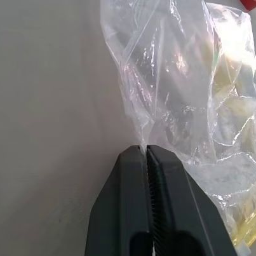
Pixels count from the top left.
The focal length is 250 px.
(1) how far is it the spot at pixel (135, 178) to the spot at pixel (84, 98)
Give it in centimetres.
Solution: about 4.1 cm
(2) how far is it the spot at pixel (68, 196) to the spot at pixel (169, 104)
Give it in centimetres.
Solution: about 6.9 cm
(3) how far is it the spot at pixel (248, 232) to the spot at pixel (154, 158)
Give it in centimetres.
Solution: about 8.9 cm
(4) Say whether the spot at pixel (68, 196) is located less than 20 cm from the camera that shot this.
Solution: yes
